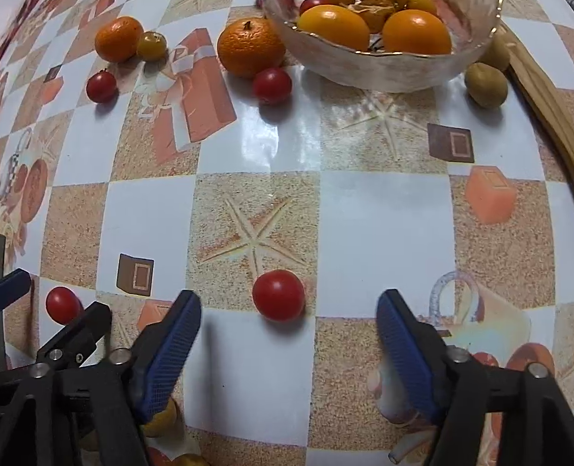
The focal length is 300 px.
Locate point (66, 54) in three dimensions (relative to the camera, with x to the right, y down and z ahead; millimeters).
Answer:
(-226, -178, 206)

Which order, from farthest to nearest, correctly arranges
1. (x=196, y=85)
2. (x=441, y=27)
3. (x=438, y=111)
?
(x=196, y=85) > (x=438, y=111) > (x=441, y=27)

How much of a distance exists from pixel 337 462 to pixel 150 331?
10.5cm

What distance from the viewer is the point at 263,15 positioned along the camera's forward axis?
163mm

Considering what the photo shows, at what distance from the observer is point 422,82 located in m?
0.110

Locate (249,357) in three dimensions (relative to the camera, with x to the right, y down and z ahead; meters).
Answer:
(-0.017, 0.057, 0.128)

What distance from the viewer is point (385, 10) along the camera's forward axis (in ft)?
0.390

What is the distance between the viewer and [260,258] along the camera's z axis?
136 millimetres

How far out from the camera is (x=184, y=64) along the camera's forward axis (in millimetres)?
165

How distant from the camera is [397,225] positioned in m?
0.128

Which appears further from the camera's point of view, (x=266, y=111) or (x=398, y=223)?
(x=266, y=111)

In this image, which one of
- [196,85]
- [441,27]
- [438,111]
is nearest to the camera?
[441,27]

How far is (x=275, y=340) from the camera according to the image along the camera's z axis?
0.420 ft

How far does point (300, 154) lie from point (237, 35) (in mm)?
70

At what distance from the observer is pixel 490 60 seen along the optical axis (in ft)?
0.375

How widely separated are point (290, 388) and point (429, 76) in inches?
5.81

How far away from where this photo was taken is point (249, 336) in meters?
0.130

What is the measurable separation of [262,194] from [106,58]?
0.167m

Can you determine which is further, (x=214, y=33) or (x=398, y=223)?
(x=214, y=33)

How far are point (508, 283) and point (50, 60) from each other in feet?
1.414

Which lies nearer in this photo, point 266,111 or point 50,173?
point 266,111

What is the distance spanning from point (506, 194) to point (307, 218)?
101 millimetres

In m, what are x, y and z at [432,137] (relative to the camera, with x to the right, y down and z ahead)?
(0.072, -0.046, 0.132)
